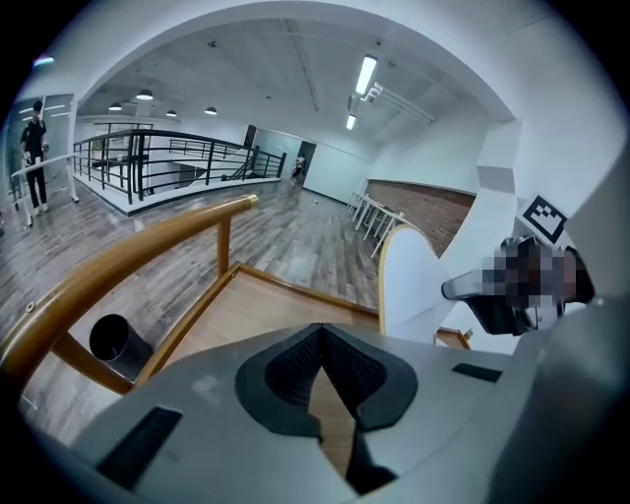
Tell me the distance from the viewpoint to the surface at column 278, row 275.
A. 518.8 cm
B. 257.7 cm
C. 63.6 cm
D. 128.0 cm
D
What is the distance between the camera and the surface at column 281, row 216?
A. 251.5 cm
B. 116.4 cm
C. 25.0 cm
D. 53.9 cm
A
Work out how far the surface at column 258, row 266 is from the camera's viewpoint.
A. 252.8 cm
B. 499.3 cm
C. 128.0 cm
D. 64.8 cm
C
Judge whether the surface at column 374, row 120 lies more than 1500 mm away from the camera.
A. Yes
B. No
A
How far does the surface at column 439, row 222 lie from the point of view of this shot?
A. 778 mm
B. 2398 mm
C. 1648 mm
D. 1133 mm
C
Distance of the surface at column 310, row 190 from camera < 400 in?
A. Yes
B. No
A
